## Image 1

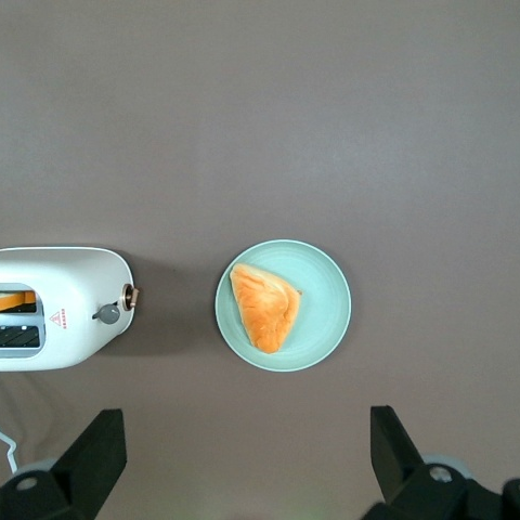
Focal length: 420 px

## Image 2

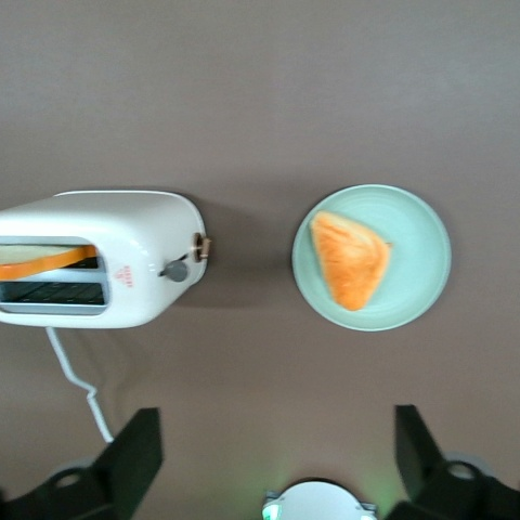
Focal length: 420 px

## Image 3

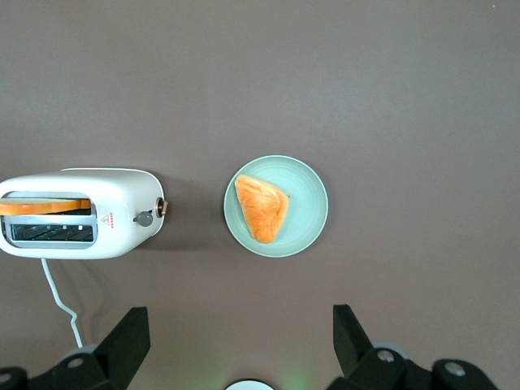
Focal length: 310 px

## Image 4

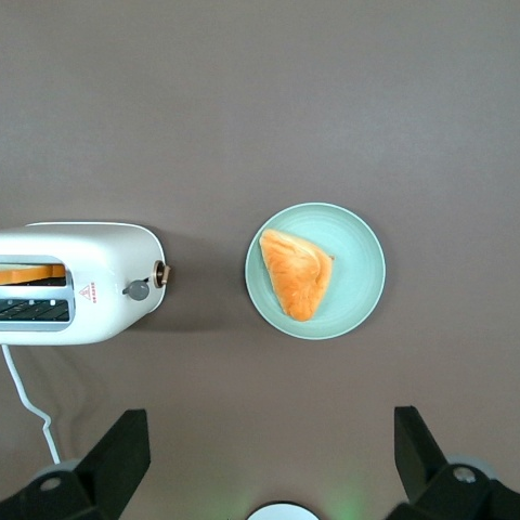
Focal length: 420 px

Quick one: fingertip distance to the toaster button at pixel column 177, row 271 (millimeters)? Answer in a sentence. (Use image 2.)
Distance is 322 mm.
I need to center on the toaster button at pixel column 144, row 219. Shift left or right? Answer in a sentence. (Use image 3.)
That's left.
